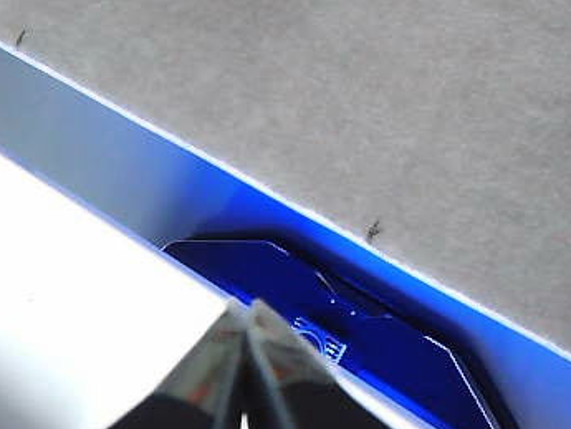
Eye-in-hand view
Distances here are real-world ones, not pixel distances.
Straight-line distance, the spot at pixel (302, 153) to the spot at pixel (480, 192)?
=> 8.1 cm
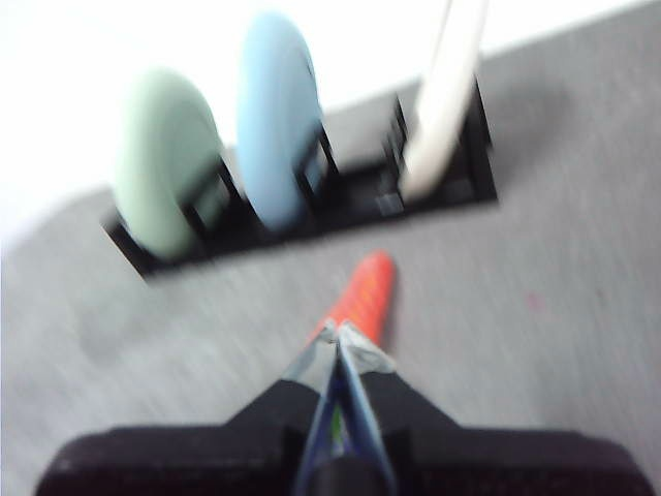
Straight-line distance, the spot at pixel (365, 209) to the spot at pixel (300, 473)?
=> 38.1 cm
